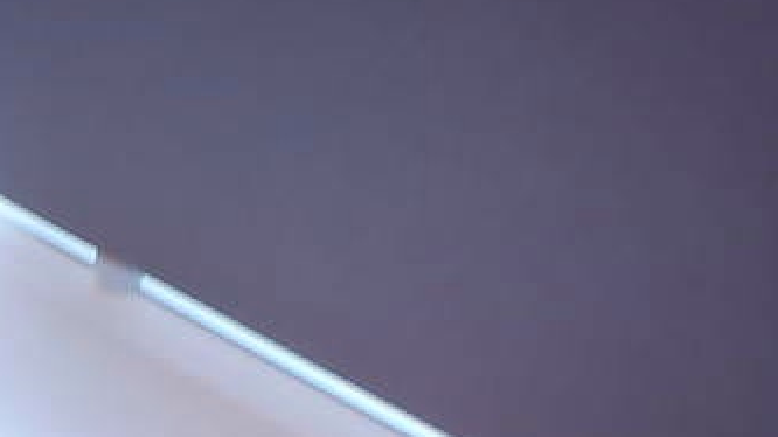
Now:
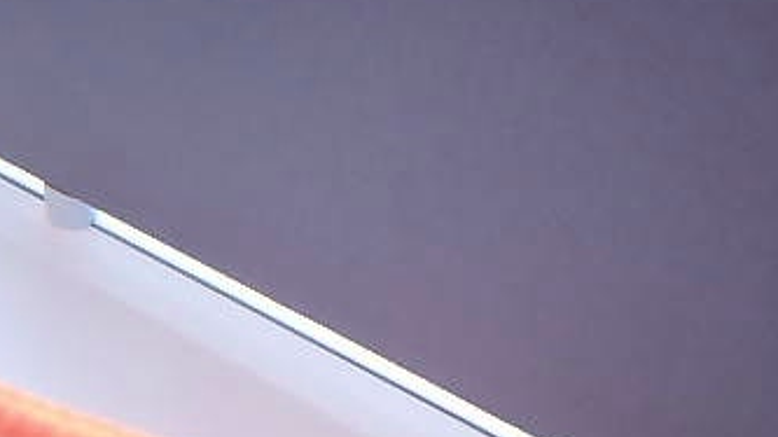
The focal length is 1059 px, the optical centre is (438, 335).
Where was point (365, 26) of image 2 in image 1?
[392, 124]
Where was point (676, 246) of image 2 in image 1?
[662, 317]
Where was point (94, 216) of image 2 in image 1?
[140, 280]
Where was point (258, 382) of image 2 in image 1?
[287, 432]
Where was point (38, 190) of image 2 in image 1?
[89, 257]
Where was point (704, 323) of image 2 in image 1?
[687, 385]
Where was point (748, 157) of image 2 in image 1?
[723, 243]
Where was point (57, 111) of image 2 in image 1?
[111, 187]
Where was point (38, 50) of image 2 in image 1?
[97, 135]
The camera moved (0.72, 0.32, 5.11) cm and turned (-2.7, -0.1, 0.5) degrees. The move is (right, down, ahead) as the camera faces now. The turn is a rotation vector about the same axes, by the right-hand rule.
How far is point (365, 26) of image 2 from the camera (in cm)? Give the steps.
Same point in image 1: (392, 124)
Lens distortion: small
Without the rotation = (392, 124) rotated by (2.7, 0.1, -0.5) degrees = (391, 72)
Parallax in y = 72 - 26 = 46 px
Pixels from centre = 72 - 335 = -263 px
Depth = (focal length * move down - pixels from centre * move ahead) / parallax = (1059 * 0.32 - (-263) * 5.11) / 46 = (338.88 - (-1343.93)) / 46 = 1682.81 / 46 = 36.6 cm
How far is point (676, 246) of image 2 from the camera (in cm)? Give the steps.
Same point in image 1: (662, 317)
Lens distortion: small
Without the rotation = (662, 317) rotated by (2.7, 0.1, -0.5) degrees = (664, 265)
Parallax in y = 265 - 246 = 19 px
Pixels from centre = 265 - 335 = -70 px
Depth = (focal length * move down - pixels from centre * move ahead) / parallax = (1059 * 0.32 - (-70) * 5.11) / 19 = (338.88 - (-357.7)) / 19 = 696.58 / 19 = 36.7 cm
